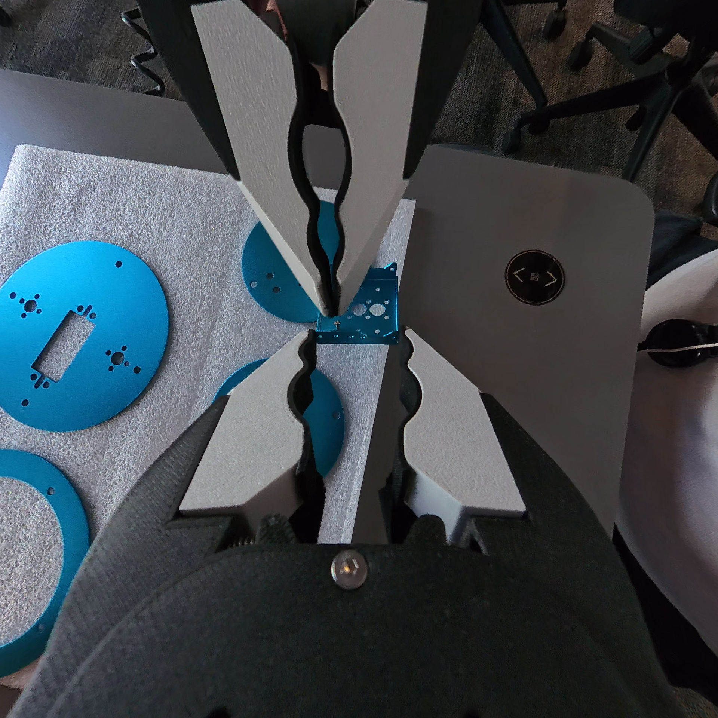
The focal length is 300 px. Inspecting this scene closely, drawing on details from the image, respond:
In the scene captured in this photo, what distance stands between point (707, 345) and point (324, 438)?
0.737 feet

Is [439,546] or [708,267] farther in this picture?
[708,267]

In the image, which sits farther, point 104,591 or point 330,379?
point 330,379

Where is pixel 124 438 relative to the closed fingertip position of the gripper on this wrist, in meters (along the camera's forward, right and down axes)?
(0.024, -0.137, 0.061)

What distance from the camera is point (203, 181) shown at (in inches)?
7.82

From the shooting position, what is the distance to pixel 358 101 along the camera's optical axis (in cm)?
9.1

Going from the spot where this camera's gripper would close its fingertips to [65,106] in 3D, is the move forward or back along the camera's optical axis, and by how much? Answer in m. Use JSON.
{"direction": "forward", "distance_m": 0.064}

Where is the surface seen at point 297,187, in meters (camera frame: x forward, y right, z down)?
(0.105, -0.022, -0.060)

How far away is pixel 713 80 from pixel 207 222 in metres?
1.583

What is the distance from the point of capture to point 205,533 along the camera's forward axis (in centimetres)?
5.9

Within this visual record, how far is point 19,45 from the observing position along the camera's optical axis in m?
1.108

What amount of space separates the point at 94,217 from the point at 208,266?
0.088 meters

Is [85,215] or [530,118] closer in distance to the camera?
[85,215]

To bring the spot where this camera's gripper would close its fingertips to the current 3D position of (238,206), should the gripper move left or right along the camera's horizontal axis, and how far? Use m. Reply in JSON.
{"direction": "left", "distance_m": 0.077}

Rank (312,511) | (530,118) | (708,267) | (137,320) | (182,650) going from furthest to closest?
(530,118), (708,267), (137,320), (312,511), (182,650)

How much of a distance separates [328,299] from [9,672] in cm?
26.0

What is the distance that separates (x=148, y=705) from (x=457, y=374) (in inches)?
3.75

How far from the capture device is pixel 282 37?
0.283 feet

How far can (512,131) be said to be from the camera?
3.055 ft

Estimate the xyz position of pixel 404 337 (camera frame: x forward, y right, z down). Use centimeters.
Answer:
(12.3, 1.8, -0.9)

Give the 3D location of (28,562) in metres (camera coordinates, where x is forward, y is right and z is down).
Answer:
(0.169, -0.186, 0.114)

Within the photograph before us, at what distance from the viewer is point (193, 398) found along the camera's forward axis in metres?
0.178

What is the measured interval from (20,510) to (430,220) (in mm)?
297

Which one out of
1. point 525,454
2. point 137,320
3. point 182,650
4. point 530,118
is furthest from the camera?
point 530,118

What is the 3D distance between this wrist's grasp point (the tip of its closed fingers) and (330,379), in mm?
39

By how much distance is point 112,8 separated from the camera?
1.117m

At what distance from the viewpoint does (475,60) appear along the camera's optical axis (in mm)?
1016
